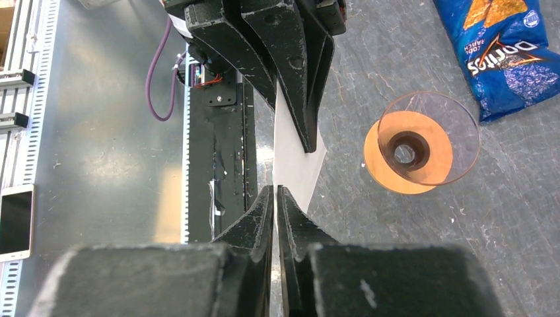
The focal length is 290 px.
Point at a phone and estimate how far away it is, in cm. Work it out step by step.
Location: (18, 204)
Opposite edges: (17, 186), (17, 259)
Size in pixels = 259 - 186 = 73 px
Real size ≈ 15.3 cm
Depth = focal length × real size / size in pixels = 290 × 15.3 / 73 = 60.8 cm
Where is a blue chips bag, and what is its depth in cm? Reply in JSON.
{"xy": [510, 66], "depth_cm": 51.8}
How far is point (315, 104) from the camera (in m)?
0.206
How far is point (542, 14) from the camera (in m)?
0.569
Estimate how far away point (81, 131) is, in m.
0.632
